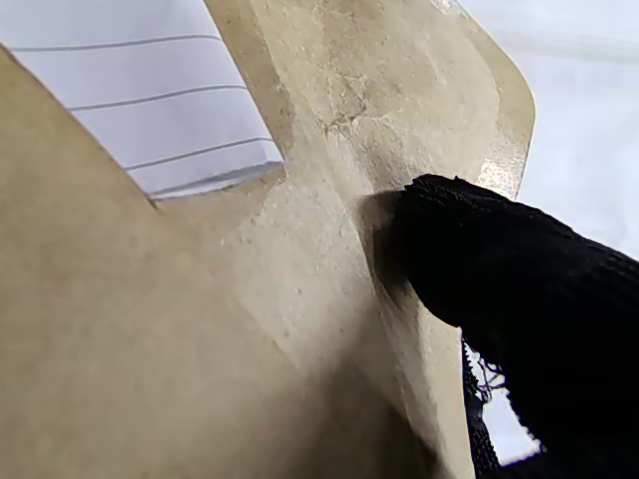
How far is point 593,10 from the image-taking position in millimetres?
642

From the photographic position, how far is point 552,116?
58.9 cm

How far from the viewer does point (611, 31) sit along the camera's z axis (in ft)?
2.09

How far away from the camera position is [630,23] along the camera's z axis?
645 mm

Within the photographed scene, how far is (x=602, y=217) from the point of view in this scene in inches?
21.97

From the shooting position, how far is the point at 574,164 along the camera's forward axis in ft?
1.88

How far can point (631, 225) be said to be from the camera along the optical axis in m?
0.56

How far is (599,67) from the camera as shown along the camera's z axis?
61.9 cm
